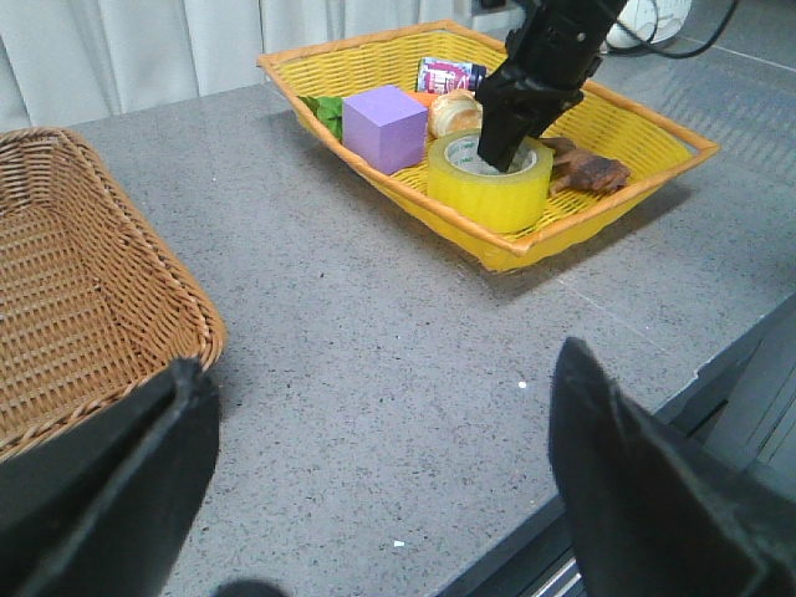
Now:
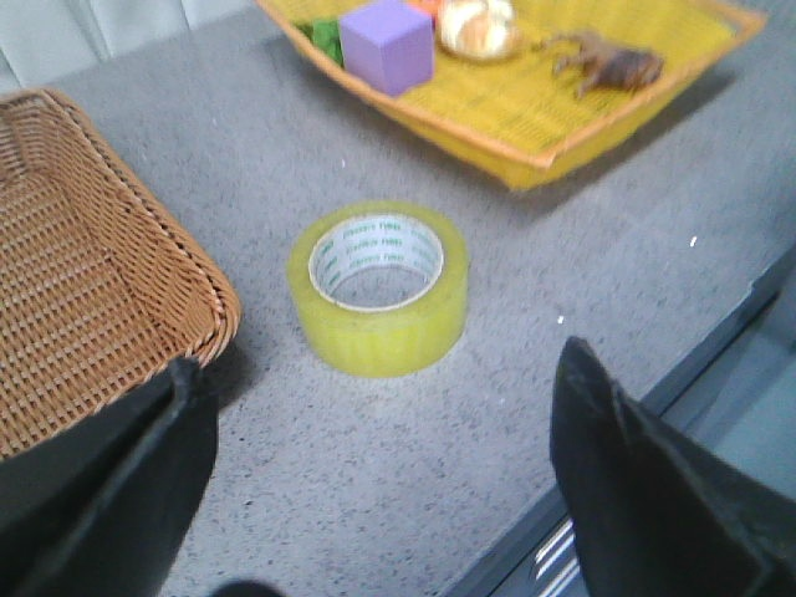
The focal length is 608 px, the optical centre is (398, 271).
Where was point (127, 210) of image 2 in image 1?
[126, 242]
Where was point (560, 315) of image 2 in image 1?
[522, 380]
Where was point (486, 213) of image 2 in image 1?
[461, 284]
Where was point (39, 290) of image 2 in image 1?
[26, 310]
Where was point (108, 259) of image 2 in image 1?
[98, 288]
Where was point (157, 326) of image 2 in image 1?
[137, 354]
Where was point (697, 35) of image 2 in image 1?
[658, 152]
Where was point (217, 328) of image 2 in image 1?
[201, 351]
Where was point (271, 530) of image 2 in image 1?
[226, 558]
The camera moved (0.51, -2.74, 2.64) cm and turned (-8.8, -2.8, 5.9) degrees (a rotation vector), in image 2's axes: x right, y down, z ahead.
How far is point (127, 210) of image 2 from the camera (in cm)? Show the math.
In image 1: (126, 242)
Lens distortion: small
Without the rotation = (126, 242) rotated by (8.8, 2.8, -5.9) degrees = (151, 175)
Shift in y = 175 - 210 = -35 px
Pixels from centre = 175 - 271 = -96 px
Depth = (focal length * move down - pixels from centre * move ahead) / shift = (608 * (-2.74) - (-96) * 2.64) / (-35) = (-1665.92 - (-253.44)) / (-35) = -1412.48 / (-35) = 40.4 cm
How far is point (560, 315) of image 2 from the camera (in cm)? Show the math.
In image 1: (522, 380)
Lens distortion: small
Without the rotation = (522, 380) rotated by (8.8, 2.8, -5.9) degrees = (557, 272)
Shift in y = 272 - 315 = -43 px
Pixels from centre = 272 - 271 = 1 px
Depth = (focal length * move down - pixels from centre * move ahead) / shift = (608 * (-2.74) - 1 * 2.64) / (-43) = (-1665.92 - 2.64) / (-43) = -1668.56 / (-43) = 38.8 cm
